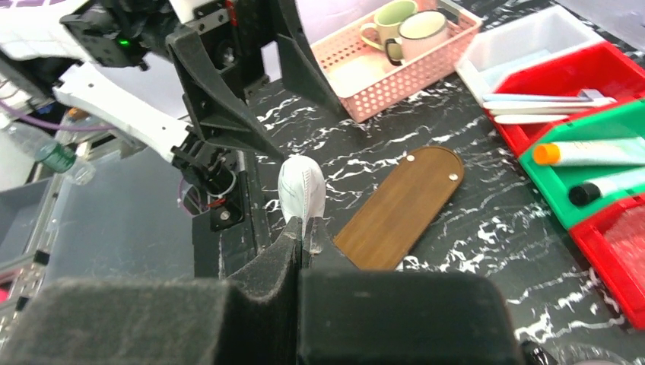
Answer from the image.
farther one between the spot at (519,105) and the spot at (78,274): spot at (78,274)
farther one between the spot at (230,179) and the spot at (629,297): spot at (230,179)
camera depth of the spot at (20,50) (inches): 16.1
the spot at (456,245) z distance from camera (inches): 18.4
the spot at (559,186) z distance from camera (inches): 16.6
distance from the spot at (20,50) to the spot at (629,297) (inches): 30.0
